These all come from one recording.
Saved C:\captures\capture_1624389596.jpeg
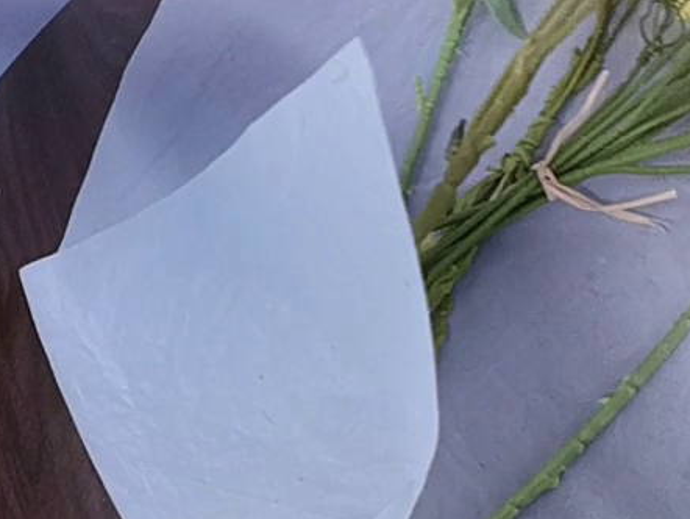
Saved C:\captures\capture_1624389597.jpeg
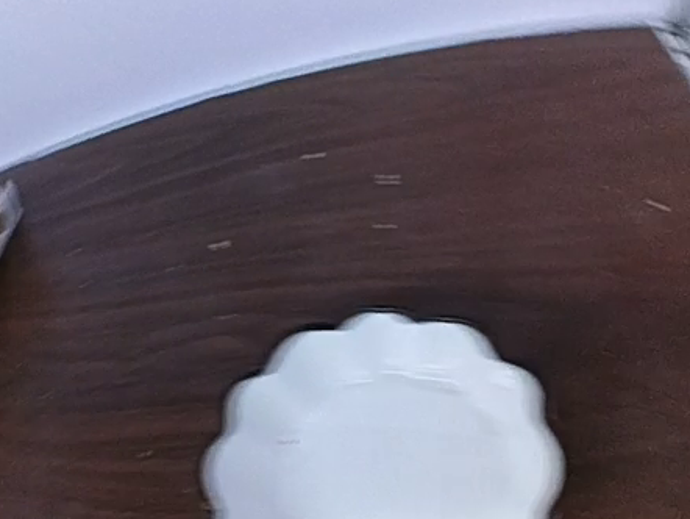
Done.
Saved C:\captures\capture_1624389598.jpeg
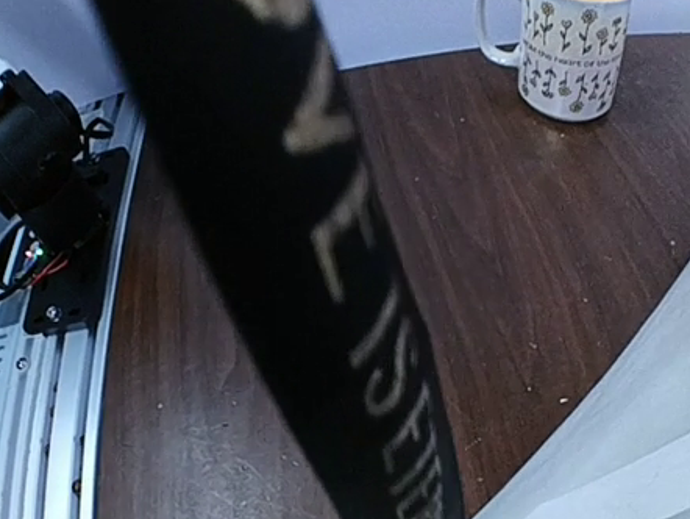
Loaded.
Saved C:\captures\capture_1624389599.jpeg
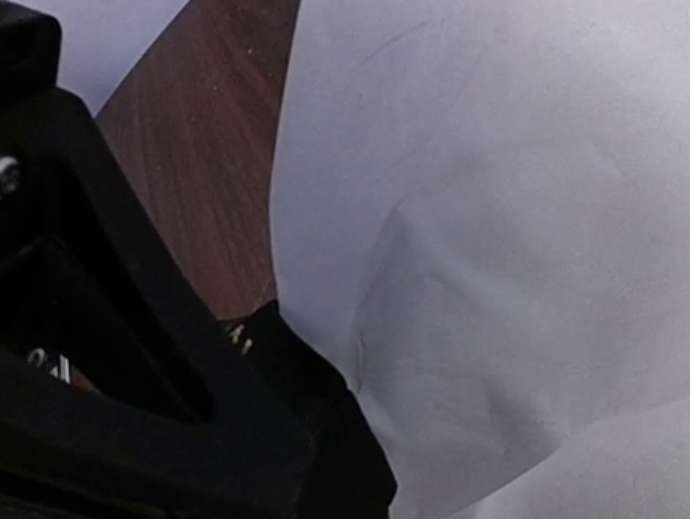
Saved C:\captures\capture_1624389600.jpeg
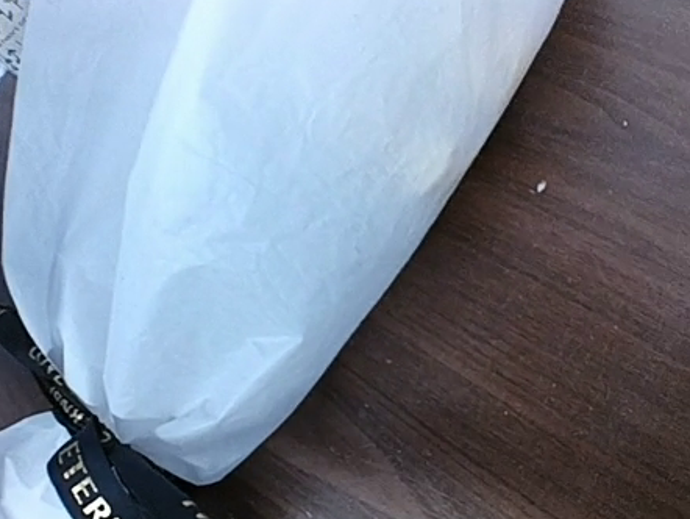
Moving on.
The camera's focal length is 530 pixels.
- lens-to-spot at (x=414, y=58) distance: 16.6 centimeters
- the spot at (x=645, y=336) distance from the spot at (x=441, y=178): 9.8 centimeters
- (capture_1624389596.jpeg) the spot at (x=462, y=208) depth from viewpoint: 17.7 centimeters
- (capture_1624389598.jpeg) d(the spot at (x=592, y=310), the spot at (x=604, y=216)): 8.2 centimeters
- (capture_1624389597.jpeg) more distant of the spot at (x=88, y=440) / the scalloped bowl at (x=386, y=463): the spot at (x=88, y=440)
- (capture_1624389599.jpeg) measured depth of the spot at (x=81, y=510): 5.9 centimeters
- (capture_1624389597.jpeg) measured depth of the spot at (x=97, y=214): 39.1 centimeters
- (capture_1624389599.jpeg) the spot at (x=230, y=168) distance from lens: 29.7 centimeters
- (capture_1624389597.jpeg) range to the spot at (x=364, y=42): 41.2 centimeters
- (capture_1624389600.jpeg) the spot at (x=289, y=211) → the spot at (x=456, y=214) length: 8.7 centimeters
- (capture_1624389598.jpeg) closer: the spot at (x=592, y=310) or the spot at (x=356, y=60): the spot at (x=592, y=310)
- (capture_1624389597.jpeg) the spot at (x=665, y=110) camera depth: 29.3 centimeters
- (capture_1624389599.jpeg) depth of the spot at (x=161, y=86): 40.5 centimeters
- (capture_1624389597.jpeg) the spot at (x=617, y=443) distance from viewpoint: 20.1 centimeters
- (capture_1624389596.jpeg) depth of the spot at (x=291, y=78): 24.5 centimeters
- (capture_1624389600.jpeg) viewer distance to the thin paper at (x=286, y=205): 16.9 centimeters
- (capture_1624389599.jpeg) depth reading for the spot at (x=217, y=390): 6.8 centimeters
